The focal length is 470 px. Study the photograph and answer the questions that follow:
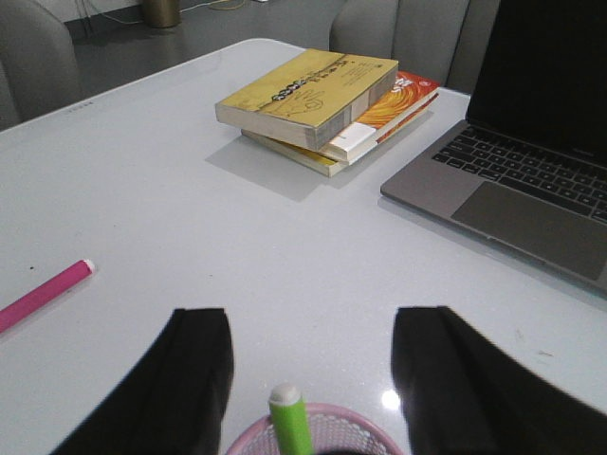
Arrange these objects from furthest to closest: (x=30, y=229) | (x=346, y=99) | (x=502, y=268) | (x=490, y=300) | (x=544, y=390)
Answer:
1. (x=346, y=99)
2. (x=30, y=229)
3. (x=502, y=268)
4. (x=490, y=300)
5. (x=544, y=390)

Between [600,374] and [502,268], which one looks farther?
[502,268]

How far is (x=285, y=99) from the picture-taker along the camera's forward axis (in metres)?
0.547

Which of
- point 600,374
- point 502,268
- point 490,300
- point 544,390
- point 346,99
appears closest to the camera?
point 544,390

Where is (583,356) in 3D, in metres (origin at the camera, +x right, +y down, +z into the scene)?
(0.213, 0.105, 0.353)

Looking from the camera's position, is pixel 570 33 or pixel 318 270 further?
pixel 570 33

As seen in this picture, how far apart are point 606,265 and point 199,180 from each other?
1.355 feet

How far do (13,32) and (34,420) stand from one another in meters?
0.861

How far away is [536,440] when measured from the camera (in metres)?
0.067

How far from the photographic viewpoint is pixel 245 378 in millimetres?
344

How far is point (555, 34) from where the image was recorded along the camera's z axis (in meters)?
0.512

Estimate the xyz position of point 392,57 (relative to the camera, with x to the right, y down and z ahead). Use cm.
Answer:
(19.3, -33.5, 98.8)

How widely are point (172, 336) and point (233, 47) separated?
84.4 centimetres

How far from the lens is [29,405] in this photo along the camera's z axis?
33.0 centimetres

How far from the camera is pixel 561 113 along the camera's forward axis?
21.22 inches

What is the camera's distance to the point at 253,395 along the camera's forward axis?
0.334m

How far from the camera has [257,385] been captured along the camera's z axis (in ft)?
1.115

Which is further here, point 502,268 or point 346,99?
point 346,99

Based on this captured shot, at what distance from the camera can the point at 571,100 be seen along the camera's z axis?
529mm

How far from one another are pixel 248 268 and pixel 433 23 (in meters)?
0.741

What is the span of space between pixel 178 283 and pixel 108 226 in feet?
0.389

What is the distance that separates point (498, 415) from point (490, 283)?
1.179 ft

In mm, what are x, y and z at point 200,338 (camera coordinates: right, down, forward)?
(-21, 26, 100)
